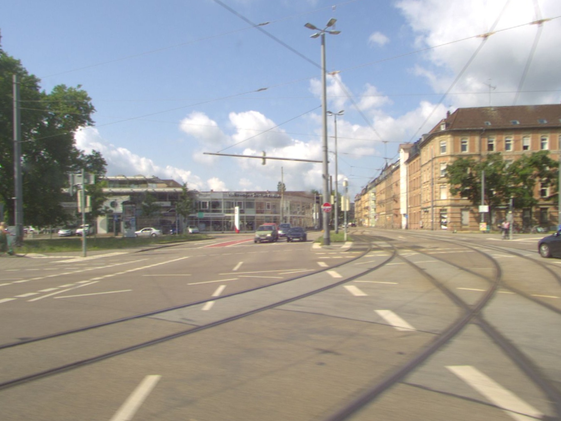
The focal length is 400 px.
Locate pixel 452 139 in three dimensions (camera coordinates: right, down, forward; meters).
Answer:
(27.22, -10.79, 64.61)

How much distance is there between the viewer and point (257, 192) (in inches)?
3076

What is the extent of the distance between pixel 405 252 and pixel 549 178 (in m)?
49.7

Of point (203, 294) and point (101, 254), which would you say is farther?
point (101, 254)

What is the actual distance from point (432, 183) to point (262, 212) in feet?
102

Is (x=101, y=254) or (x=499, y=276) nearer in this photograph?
(x=499, y=276)

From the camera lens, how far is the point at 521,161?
54263mm

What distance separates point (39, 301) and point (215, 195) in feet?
220

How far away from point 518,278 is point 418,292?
13.1ft

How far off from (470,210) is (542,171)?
35.4 ft

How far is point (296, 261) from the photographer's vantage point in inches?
620

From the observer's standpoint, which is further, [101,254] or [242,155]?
[242,155]

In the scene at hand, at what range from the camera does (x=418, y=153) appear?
76.9 meters

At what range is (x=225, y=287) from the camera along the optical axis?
9440 mm

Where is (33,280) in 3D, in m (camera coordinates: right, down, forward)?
(-6.62, 1.81, 10.64)

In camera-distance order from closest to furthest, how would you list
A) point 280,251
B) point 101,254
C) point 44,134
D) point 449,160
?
point 280,251, point 101,254, point 44,134, point 449,160

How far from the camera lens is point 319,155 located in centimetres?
2656

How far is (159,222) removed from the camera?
79.4m

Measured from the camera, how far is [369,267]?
44.0 ft

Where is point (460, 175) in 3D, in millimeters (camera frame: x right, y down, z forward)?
(24254, -4542, 54695)

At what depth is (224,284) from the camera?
992cm

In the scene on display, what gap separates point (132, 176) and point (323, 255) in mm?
66790

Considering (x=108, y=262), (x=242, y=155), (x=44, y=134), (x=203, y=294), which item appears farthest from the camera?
(x=44, y=134)
